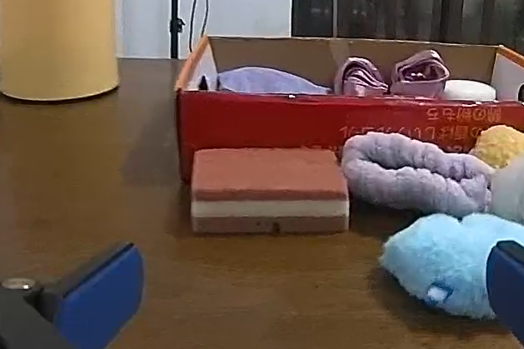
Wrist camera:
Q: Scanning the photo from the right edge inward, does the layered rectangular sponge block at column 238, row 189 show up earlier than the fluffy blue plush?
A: no
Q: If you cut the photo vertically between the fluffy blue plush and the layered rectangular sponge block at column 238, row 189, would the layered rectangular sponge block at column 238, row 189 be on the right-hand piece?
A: no
